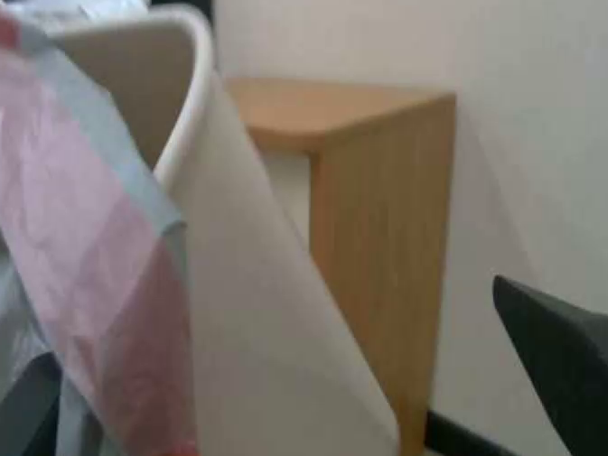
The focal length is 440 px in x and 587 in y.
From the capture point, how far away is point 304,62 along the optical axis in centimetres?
75.5

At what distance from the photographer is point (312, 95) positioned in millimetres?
584

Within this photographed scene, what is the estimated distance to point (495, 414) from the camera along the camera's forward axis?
26.14 inches

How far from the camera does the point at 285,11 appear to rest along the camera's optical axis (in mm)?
761

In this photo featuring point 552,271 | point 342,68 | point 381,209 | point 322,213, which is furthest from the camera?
point 342,68

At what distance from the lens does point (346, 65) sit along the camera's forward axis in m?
0.709

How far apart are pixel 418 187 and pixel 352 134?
173 millimetres

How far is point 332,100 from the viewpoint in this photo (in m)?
0.546

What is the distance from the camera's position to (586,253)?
0.554 meters

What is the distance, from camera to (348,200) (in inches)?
16.59

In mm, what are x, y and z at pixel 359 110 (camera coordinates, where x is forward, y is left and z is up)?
(468, -57, 91)

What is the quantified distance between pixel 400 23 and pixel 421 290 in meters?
0.286

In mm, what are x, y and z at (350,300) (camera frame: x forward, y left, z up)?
(454, -47, -56)

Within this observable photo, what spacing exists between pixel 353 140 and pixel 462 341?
0.379 meters

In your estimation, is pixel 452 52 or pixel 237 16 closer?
pixel 452 52

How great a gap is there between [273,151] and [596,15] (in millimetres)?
391

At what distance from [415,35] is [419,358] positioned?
348mm

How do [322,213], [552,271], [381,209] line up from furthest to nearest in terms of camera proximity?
[552,271] → [381,209] → [322,213]

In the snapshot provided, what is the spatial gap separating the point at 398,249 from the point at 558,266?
219 millimetres

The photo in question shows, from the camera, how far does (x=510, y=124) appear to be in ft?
1.906

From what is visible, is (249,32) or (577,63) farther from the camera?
(249,32)

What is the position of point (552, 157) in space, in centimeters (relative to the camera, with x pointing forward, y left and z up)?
(55.9, -30.6, 6.4)

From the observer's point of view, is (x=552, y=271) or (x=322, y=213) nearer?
(x=322, y=213)
